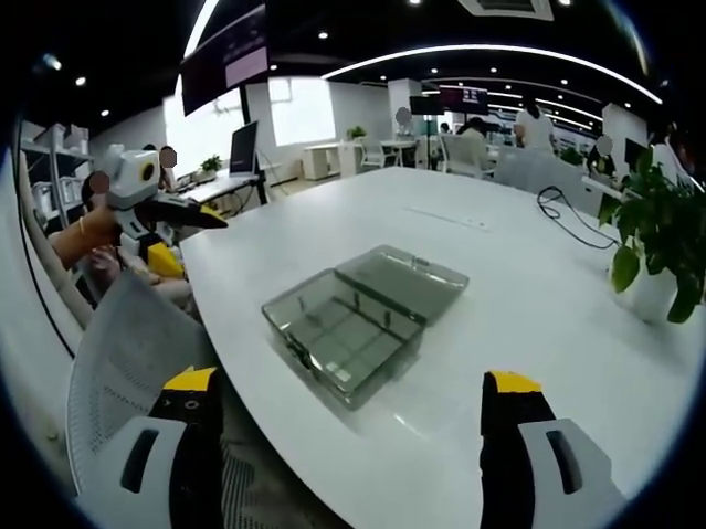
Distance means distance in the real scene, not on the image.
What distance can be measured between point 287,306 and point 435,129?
3984mm

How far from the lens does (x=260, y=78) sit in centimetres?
357.4

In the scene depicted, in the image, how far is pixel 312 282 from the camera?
0.31m

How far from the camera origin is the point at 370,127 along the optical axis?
546.2cm

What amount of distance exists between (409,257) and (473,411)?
24.9cm

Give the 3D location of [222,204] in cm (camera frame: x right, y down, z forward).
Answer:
(-213.7, -99.1, 332.6)

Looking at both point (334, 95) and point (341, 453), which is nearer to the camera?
point (341, 453)

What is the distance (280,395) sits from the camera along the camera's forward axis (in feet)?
0.70

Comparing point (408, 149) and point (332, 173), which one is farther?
point (332, 173)

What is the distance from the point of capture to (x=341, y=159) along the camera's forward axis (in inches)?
153.34

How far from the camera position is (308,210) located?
0.71 metres

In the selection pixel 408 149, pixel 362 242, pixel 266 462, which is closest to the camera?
pixel 266 462

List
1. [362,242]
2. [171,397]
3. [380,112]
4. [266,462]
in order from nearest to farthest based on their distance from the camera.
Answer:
[171,397] < [266,462] < [362,242] < [380,112]

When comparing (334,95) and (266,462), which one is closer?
(266,462)

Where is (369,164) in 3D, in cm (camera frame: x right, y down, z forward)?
(26.8, -163.4, 354.3)

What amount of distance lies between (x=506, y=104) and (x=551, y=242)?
639.2 cm

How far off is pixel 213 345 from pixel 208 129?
4.80 metres

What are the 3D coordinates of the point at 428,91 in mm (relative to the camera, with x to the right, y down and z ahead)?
(1954, -4555, 4641)

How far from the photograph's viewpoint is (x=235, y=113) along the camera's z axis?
3.47 meters

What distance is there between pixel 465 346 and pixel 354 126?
6.11m

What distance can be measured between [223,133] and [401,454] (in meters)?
5.01

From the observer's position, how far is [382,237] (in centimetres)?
49.7

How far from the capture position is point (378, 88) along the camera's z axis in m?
5.11
